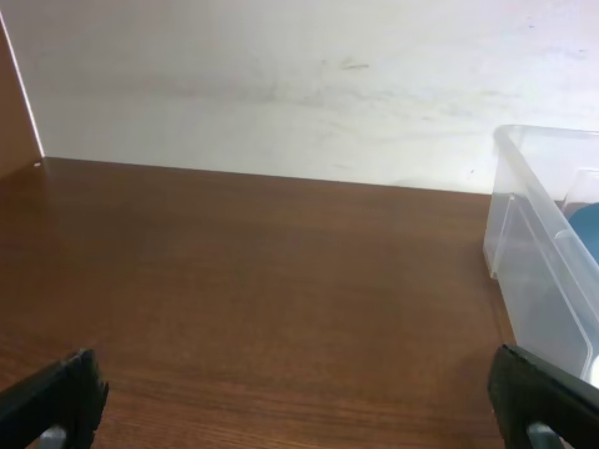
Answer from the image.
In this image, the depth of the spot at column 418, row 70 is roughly 53.9 cm.
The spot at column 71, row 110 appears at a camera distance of 66.2 cm.
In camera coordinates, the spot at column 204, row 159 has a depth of 65.7 cm.
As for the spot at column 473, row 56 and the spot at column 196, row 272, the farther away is the spot at column 473, row 56.
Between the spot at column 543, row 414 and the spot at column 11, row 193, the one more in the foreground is the spot at column 543, row 414.
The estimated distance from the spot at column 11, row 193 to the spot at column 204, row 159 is 27.6 cm.
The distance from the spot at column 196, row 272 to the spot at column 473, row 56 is 43.7 cm.
